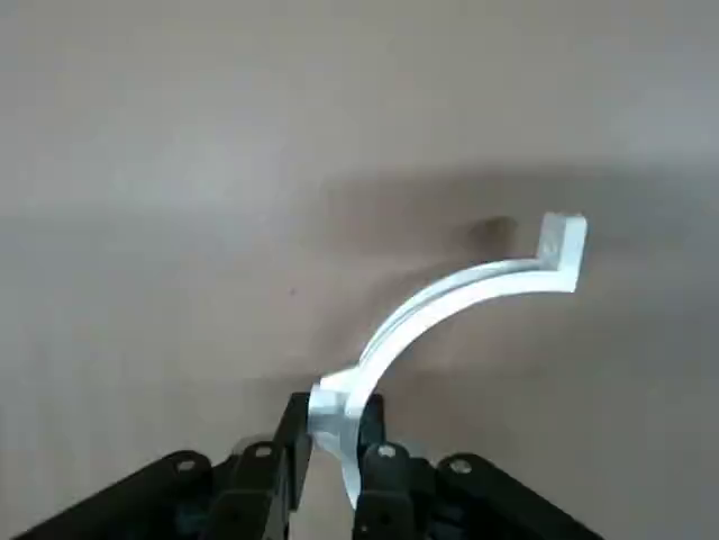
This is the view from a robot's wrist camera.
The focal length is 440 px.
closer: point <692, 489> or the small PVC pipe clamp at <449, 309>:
The small PVC pipe clamp at <449, 309>.
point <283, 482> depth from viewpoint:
4.2 inches.
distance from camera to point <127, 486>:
3.7 inches.
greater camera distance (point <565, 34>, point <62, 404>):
Point <62, 404>.
